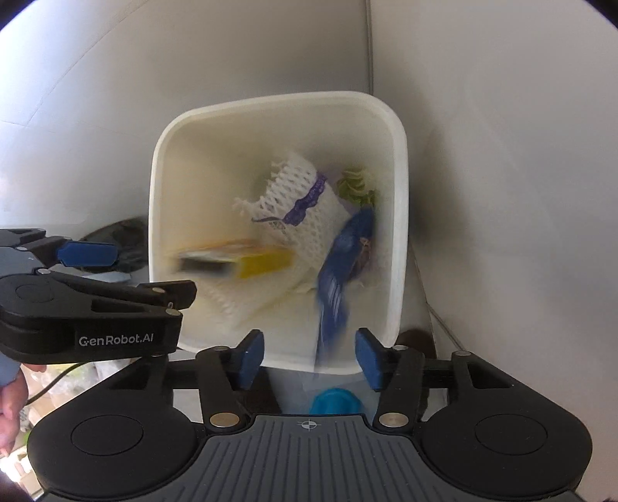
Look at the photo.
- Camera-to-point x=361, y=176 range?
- 0.329 m.
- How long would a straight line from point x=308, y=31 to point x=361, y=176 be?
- 0.180 m.
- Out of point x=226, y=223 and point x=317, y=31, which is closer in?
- Point x=317, y=31.
